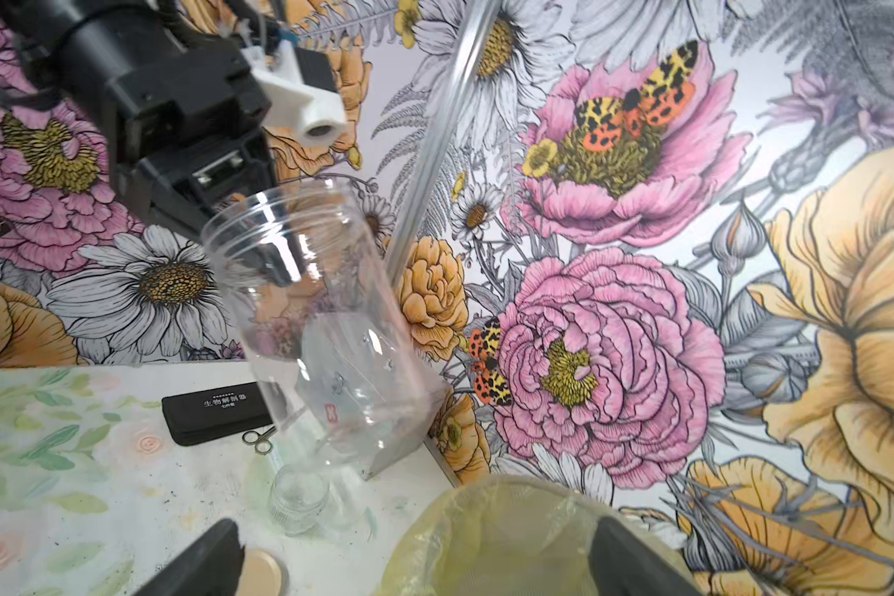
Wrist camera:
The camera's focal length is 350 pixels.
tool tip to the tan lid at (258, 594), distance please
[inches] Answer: 17.2 in
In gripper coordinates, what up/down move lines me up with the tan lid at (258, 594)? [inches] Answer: 13.9 in down
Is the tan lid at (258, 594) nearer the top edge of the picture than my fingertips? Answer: no
